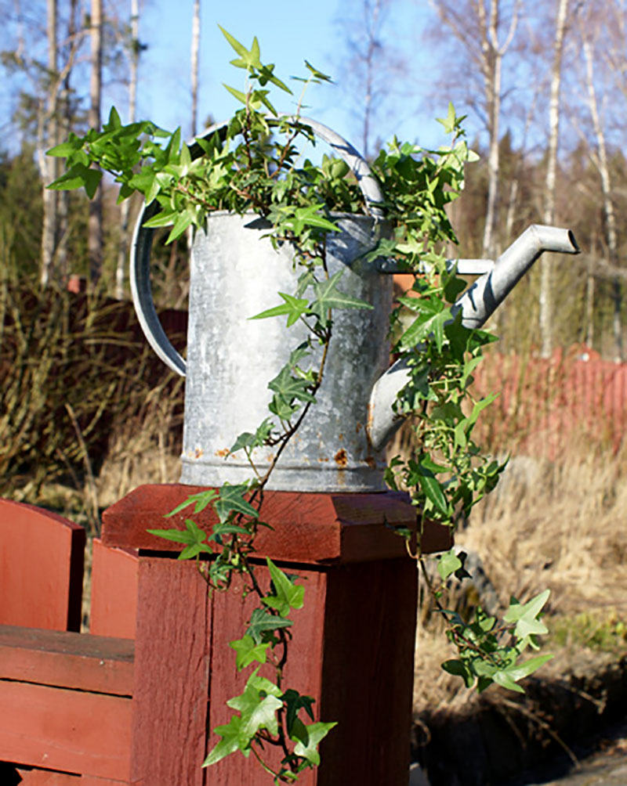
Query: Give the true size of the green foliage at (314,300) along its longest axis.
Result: Approximately 0.66 meters.
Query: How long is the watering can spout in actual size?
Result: 0.26 meters.
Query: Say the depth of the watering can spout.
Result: The depth is 1.26 meters.
